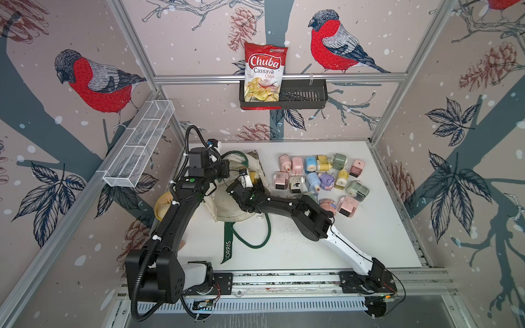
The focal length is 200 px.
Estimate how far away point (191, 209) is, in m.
0.53
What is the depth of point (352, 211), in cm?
88.3
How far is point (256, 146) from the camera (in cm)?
126.8
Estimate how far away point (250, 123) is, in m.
1.18
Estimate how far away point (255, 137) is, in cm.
126.3
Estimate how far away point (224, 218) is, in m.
0.88
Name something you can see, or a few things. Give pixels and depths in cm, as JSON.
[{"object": "pink square pencil sharpener", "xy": [356, 167], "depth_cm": 103.2}, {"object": "pink boxy pencil sharpener", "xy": [348, 206], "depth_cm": 89.8}, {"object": "cream pencil sharpener", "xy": [297, 183], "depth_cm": 97.7}]
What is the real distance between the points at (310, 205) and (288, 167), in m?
0.39
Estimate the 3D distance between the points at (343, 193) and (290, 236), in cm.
34.6
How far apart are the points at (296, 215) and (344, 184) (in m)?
0.45
